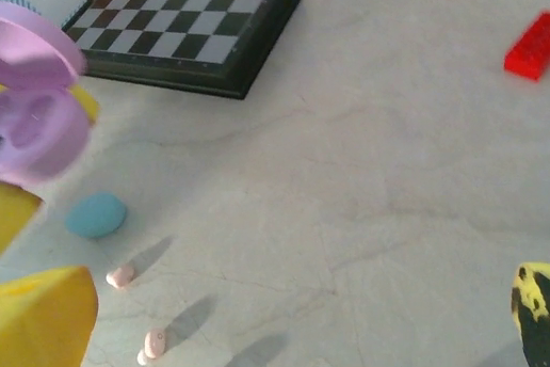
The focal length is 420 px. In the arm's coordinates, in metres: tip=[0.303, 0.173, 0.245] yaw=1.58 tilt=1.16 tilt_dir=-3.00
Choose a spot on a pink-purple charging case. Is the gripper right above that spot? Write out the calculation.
Pink-purple charging case: at (21, 134)
Where the gripper would land: below the image
Offset right in the image ≈ -0.103 m
Offset up in the image ≈ 0.062 m
Image right, in the arm's axes = (cos(yaw), sin(yaw)) = (cos(1.58), sin(1.58)) = (-0.009, 1.000)
Image up, in the arm's axes = (-sin(yaw), cos(yaw)) = (-1.000, -0.009)
Move = offset right × image right + offset up × image up = -0.103 × (-0.009, 1.000) + 0.062 × (-1.000, -0.009) = (-0.061, -0.104) m
New position = tip + move = (0.303, 0.173) + (-0.061, -0.104) = (0.242, 0.069) m
Length of the move = √((-0.061)² + (-0.104)²) = 0.121 m
Lined up (within 0.02 m)? 0.121 ≥ 0.02, so no
